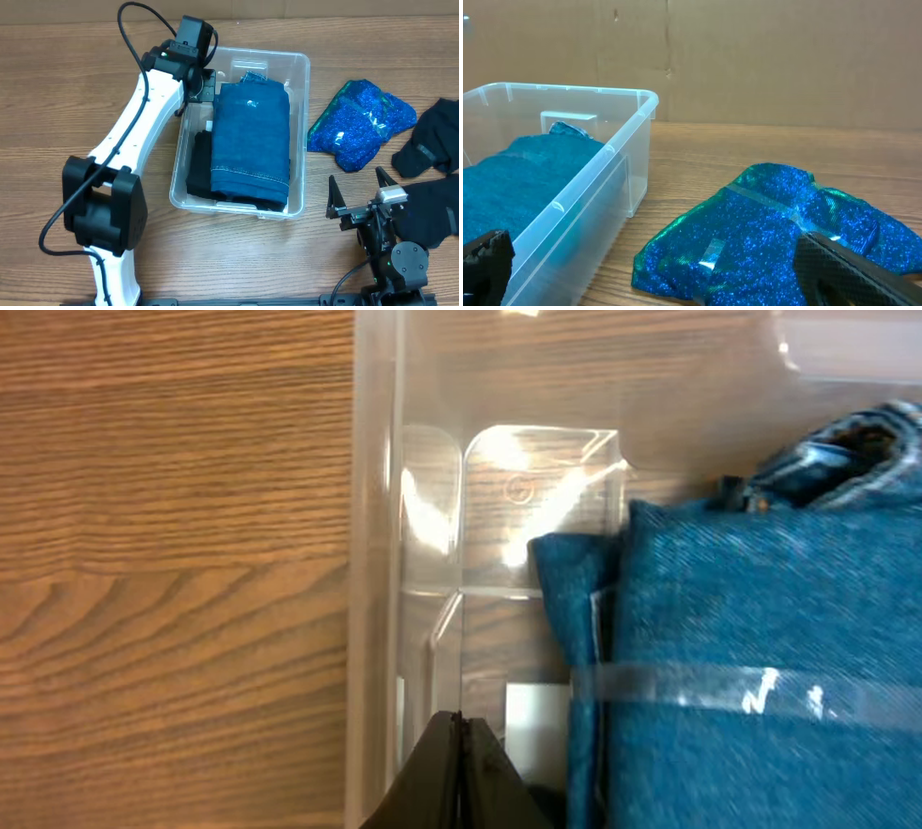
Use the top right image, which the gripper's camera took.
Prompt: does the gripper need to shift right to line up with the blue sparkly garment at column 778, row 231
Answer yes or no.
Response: yes

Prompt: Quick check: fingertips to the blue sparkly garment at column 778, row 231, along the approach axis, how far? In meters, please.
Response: roughly 0.151 m

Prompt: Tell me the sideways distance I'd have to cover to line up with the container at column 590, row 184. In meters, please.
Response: left by 0.049 m

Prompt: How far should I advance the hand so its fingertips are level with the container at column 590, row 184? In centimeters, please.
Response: roughly 12.4 cm

